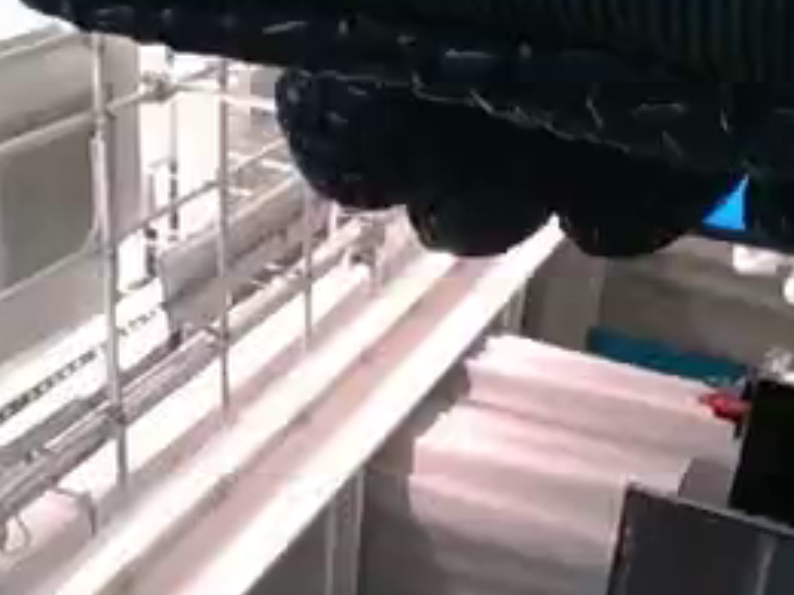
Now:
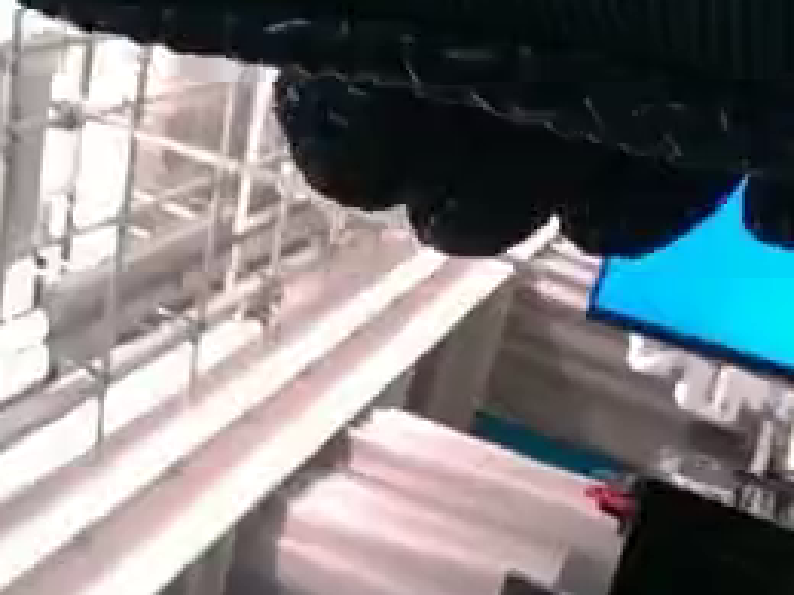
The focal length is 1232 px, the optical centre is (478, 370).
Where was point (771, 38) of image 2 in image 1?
on the gripper
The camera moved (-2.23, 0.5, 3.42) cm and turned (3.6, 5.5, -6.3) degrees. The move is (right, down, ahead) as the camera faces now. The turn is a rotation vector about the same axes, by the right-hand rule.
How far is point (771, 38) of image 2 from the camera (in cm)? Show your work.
Same point in image 1: it moves with the camera, so can't triangulate
Depth by eye: about 6.2 cm
